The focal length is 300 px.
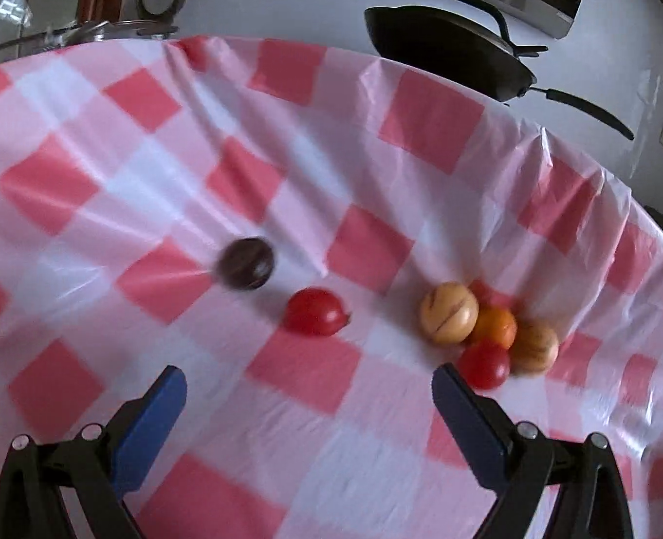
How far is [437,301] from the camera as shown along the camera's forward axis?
200 mm

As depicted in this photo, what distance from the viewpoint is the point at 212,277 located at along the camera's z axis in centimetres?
20.8

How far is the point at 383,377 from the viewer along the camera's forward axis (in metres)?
0.18

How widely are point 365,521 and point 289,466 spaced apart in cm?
4.8

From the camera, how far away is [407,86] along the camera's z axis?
16.9 cm

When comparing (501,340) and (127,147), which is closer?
(127,147)

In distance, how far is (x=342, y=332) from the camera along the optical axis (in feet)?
0.66

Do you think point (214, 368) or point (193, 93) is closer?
point (214, 368)

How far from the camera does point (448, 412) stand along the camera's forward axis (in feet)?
0.30

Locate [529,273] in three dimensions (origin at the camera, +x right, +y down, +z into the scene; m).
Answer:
(0.154, 0.001, 0.197)

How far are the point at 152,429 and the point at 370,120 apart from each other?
8.21 inches

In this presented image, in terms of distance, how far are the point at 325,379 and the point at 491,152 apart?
179 millimetres

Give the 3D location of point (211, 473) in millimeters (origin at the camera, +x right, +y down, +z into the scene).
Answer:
(-55, 95, 108)

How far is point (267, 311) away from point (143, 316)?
85 mm

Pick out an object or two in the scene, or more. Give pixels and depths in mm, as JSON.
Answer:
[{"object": "small red fruit", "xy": [484, 365], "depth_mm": 174}, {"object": "pink-and-white checked tablecloth", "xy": [311, 451], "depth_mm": 132}, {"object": "black wok", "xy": [448, 45], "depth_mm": 313}, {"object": "dark round fruit", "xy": [247, 269], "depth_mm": 196}, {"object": "orange fruit", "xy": [494, 327], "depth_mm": 198}, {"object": "pale striped fruit", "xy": [448, 312], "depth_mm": 193}]

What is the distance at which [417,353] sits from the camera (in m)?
0.20

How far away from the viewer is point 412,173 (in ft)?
0.65
